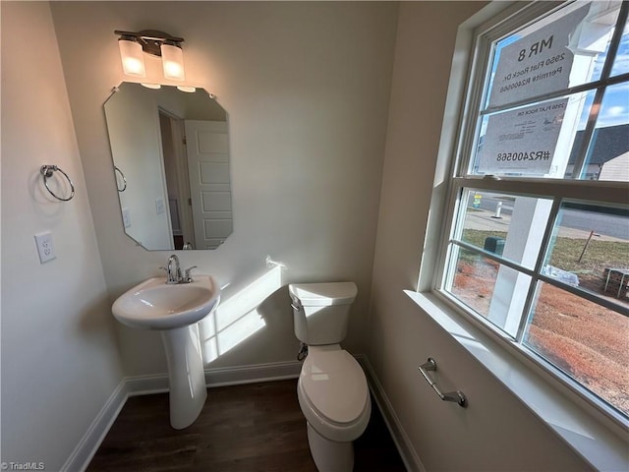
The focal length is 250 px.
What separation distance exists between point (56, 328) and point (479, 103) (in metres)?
2.09

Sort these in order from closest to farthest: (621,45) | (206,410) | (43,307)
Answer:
1. (621,45)
2. (43,307)
3. (206,410)

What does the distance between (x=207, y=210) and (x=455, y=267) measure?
137cm

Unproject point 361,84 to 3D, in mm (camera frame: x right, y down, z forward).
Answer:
(269, -875, 1462)

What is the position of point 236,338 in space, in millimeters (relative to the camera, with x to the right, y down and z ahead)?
(-538, 707, 1745)

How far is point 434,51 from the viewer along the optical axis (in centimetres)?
112

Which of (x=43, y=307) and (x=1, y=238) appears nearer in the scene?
(x=1, y=238)

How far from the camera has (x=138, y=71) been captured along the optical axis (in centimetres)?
126

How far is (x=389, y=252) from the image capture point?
5.06 feet

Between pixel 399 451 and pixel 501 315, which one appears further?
pixel 399 451

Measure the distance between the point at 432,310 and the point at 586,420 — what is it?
0.54 metres

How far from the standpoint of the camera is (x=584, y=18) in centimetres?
70

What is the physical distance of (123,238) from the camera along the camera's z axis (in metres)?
1.46

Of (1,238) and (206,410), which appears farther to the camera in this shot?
(206,410)

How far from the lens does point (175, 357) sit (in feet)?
4.75

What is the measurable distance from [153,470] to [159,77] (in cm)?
201

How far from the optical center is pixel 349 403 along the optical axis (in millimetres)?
1155

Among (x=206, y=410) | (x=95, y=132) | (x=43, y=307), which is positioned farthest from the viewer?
(x=206, y=410)

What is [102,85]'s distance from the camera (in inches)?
50.3

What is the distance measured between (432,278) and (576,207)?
658 millimetres

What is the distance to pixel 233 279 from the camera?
1627 millimetres

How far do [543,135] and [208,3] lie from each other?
157 cm

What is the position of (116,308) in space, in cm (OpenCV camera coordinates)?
(-96, 35, 123)
